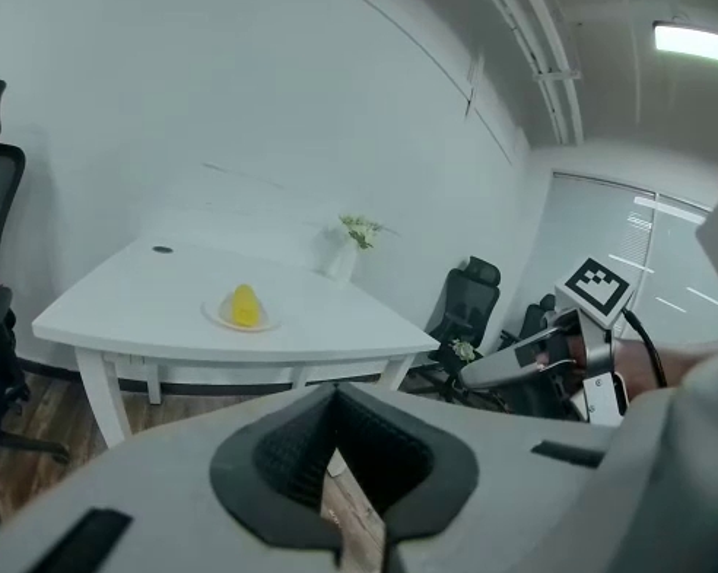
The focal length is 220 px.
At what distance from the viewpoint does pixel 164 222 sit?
61.1 centimetres

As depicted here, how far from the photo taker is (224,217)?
2.420ft

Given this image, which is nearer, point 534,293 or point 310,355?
point 310,355

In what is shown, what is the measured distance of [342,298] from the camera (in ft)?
2.630

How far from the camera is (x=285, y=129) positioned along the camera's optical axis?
73.3cm

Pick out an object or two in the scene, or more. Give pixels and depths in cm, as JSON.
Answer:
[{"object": "white table", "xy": [313, 337], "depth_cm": 45.5}, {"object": "white plate", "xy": [218, 314], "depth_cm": 38.5}]

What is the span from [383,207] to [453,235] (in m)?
0.726

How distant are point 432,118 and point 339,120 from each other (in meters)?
0.655

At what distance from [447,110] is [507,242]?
5.377ft

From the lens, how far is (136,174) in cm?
49.0

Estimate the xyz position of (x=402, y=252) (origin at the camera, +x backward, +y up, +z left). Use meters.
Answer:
(-1.349, 0.205, -0.267)

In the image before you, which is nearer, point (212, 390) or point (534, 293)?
point (212, 390)

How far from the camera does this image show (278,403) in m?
0.084

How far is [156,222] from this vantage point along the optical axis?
59.6 cm

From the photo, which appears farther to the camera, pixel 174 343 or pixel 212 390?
pixel 212 390

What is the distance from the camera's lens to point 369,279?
1280mm

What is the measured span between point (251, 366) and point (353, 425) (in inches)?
13.36

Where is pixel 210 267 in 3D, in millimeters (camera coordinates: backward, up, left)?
(-594, 57, 460)
